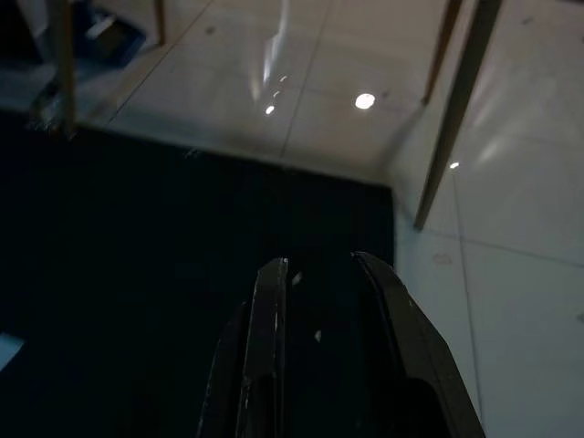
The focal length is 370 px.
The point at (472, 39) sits 27.3 in from the camera.
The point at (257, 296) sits 3.4 in from the camera.
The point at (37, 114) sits 44.8 in from the camera.
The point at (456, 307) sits 34.6 in from the camera.
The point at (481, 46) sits 27.4 in from the camera.
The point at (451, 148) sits 33.0 in from the camera.
